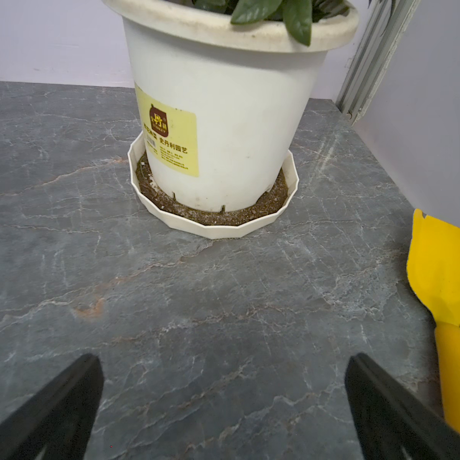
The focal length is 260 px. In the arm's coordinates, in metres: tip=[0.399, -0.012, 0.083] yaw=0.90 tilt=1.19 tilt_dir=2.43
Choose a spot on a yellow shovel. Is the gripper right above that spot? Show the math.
Yellow shovel: pixel (453, 259)
Going straight down, the gripper lands at: (210, 405)
Offset right in the image ≈ 0.204 m
Offset up in the image ≈ 0.102 m
Image right, in the arm's axes = (cos(yaw), sin(yaw)) = (cos(0.90), sin(0.90)) = (0.622, 0.783)
Image up, in the arm's axes = (-sin(yaw), cos(yaw)) = (-0.783, 0.622)
Move = offset right × image right + offset up × image up = 0.204 × (0.622, 0.783) + 0.102 × (-0.783, 0.622) = (0.047, 0.223) m
Goal = tip + move = (0.399, -0.012) + (0.047, 0.223) = (0.446, 0.211) m
Length of the move = √(0.047² + 0.223²) = 0.228 m
Lined up (within 0.02 m)? 0.228 ≥ 0.02, so no
